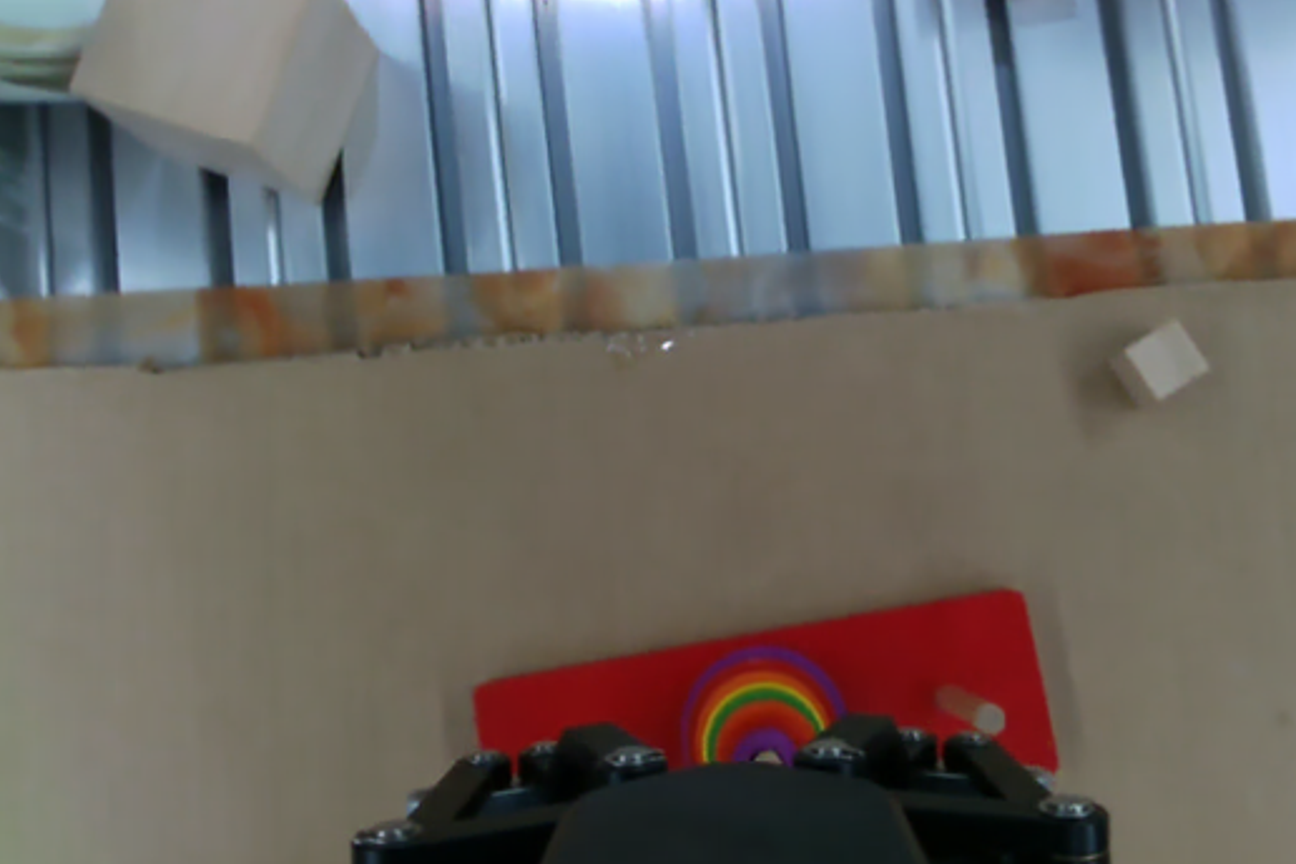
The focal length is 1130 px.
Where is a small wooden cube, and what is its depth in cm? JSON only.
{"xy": [1161, 365], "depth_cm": 36.3}
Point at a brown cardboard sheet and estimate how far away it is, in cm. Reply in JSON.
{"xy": [267, 546], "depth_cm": 37.5}
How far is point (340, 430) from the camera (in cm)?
38.0
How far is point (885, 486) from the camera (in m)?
0.38
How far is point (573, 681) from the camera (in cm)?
36.0
